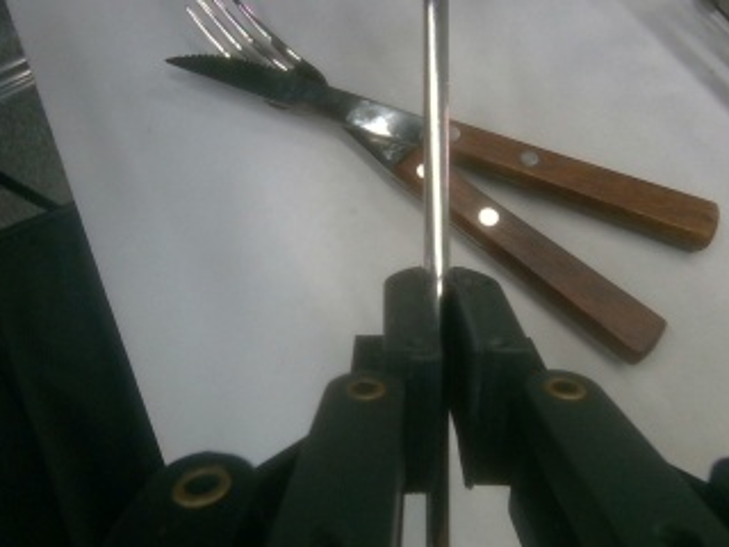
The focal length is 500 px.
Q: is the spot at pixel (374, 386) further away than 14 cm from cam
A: No.
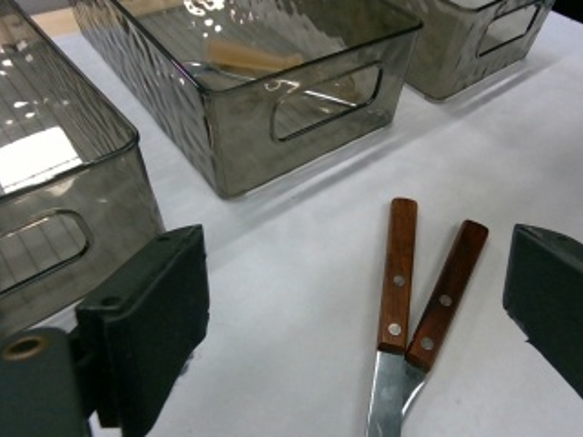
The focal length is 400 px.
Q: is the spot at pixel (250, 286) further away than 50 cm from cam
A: No.
